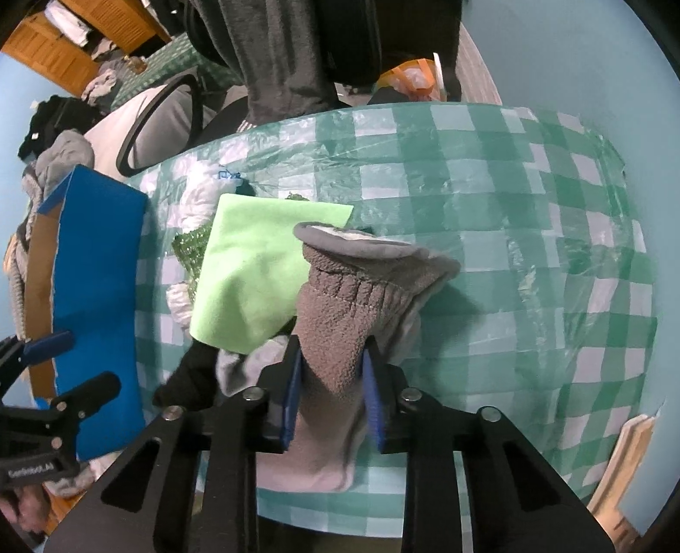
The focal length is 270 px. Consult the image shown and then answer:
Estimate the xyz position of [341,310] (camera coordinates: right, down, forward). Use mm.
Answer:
(1, 15, 116)

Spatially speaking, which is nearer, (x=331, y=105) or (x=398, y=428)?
(x=398, y=428)

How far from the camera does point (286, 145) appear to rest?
220 mm

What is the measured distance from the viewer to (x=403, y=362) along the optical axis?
0.18 metres

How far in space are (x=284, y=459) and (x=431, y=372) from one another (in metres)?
0.12

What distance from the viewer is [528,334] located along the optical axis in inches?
6.17

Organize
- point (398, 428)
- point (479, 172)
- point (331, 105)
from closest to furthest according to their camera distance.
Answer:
point (398, 428)
point (479, 172)
point (331, 105)

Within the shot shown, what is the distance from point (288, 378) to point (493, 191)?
0.629 ft

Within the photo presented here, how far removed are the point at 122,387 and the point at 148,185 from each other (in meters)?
0.25

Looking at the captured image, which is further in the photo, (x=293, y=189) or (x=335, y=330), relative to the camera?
(x=293, y=189)

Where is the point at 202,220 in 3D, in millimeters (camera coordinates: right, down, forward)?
(-107, -44, 186)

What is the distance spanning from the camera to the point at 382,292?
0.12 meters

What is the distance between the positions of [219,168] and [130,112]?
116.6cm

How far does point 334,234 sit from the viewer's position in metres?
0.11

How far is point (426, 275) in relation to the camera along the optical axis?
120 mm

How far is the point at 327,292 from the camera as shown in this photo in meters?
0.12

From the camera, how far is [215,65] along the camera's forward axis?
0.99 meters
